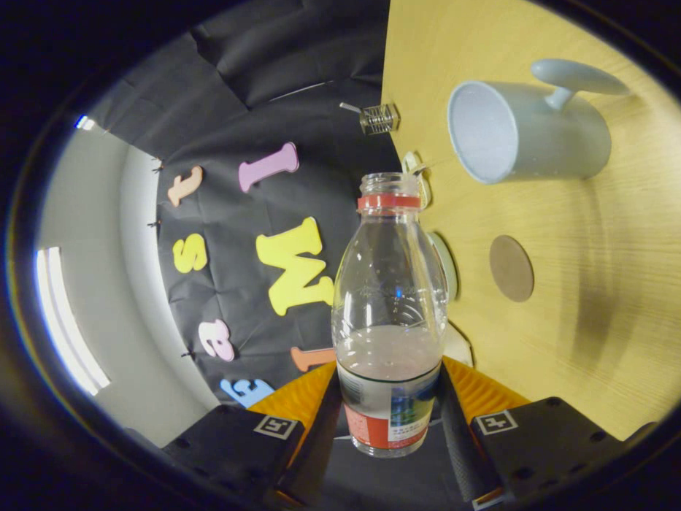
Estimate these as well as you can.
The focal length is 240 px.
Give me the depth of the round brown coaster at column 511, row 268. A rough figure will do. Tell me briefly. Answer: That's 26 cm.
110 cm — is the spot at column 341, row 179 closer than that to the camera? Answer: yes
Which of the two, the spot at column 454, row 401 or the spot at column 205, row 366, is further from the camera? Tell me briefly. Answer: The spot at column 205, row 366 is further.
Depth comparison between the spot at column 351, row 222 and the spot at column 463, row 432: which is farther? Tell me briefly. Answer: It would be the spot at column 351, row 222.
Please tell me the depth of the spot at column 237, row 135 as seen from the camera. A rough figure will do. Tell me briefly. Answer: Its depth is about 92 cm.
Estimate how far the round brown coaster at column 511, row 268 lies from the spot at column 205, row 366 in the physical scene. A rough figure will do. Tell me briefly. Answer: I get 141 cm.
Find the distance between the spot at column 237, row 135 and the spot at column 351, row 222. A rough figure will do. Tell me briefly. Answer: Around 76 cm, point to point.
